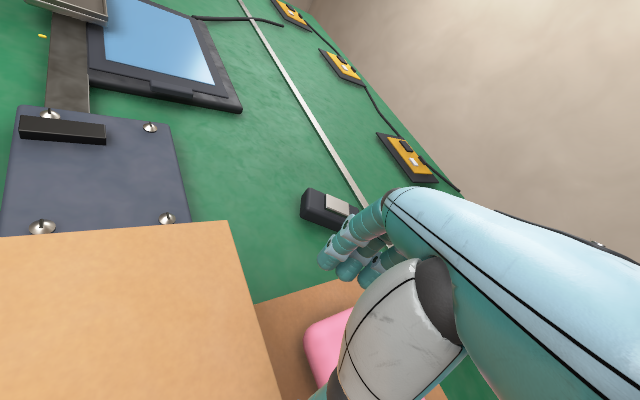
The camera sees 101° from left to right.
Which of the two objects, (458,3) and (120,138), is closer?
(120,138)

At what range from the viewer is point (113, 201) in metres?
0.406

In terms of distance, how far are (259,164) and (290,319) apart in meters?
0.440

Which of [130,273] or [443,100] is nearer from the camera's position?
[130,273]

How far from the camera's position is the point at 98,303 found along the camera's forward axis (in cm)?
17.8

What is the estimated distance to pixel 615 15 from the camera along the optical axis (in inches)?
56.28

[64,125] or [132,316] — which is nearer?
[132,316]

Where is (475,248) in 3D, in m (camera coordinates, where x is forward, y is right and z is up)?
(0.073, 0.043, -0.013)

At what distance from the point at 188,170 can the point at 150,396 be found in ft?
1.547

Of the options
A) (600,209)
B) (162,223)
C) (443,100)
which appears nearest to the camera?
(162,223)

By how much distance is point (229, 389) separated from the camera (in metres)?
0.185

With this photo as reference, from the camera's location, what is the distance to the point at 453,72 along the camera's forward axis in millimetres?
2076

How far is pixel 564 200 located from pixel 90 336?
2.173m

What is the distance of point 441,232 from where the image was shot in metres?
0.088

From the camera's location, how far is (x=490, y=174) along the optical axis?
1.904 metres

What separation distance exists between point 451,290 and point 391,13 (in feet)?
10.018

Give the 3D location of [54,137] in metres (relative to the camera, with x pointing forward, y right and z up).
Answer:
(0.412, -0.412, 0.097)

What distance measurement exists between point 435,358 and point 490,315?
0.026 m

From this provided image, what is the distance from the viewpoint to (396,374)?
0.081m

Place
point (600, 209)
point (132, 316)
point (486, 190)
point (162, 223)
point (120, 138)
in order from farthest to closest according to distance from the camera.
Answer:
point (486, 190), point (600, 209), point (120, 138), point (162, 223), point (132, 316)

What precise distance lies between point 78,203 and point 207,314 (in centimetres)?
32.1

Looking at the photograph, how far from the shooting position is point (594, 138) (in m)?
1.504

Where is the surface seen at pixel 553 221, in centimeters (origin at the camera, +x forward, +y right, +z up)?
(165.0, 145.1, -13.4)
